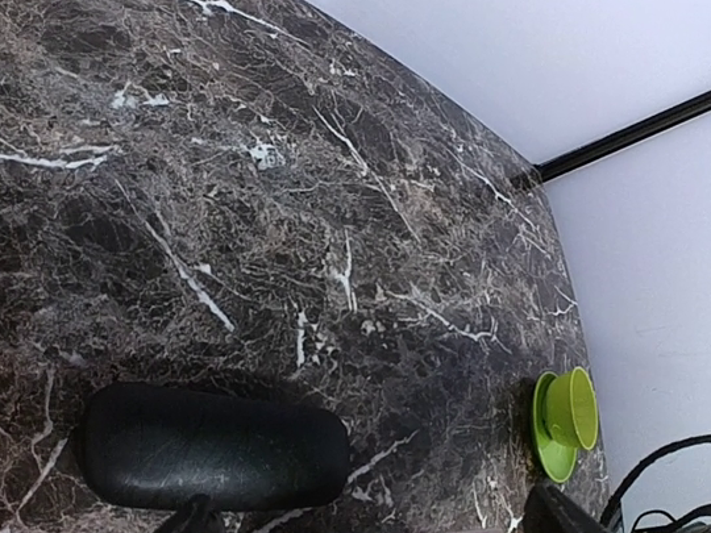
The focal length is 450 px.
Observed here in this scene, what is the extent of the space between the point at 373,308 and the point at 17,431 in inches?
10.85

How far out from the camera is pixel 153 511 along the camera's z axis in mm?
194

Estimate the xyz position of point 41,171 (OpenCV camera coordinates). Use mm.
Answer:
(-175, -54, 207)

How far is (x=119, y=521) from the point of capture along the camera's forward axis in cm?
18.0

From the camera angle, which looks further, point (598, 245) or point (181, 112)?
point (598, 245)

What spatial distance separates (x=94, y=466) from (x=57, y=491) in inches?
1.38

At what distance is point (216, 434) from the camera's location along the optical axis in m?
0.20

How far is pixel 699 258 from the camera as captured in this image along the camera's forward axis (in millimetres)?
701

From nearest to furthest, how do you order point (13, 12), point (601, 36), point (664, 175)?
point (13, 12) → point (601, 36) → point (664, 175)

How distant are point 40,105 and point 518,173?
752 mm

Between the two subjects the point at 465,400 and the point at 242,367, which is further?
the point at 465,400

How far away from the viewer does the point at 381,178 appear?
17.41 inches

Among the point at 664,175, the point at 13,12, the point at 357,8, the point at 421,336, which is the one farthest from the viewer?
the point at 664,175

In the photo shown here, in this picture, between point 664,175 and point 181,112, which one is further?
point 664,175

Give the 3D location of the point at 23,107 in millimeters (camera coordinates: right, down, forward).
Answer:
(-196, -95, 205)

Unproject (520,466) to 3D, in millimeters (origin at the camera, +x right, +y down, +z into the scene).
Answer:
(191, 231, 464)

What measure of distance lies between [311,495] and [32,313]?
178mm

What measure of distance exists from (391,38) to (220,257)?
43.6 centimetres

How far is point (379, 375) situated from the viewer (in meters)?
0.35

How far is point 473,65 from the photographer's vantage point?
2.056 ft

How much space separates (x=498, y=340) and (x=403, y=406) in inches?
8.02

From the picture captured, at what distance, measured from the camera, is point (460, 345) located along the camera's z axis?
448mm

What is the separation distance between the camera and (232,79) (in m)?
0.34
